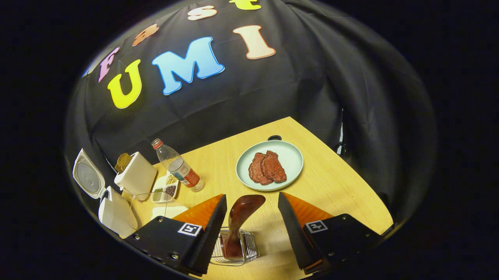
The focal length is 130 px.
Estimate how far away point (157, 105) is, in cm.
53.4
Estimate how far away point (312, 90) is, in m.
0.603
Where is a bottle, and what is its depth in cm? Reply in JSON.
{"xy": [172, 160], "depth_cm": 29.8}
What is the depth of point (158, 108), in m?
0.545
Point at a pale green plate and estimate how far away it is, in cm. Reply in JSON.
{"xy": [290, 158], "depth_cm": 36.6}
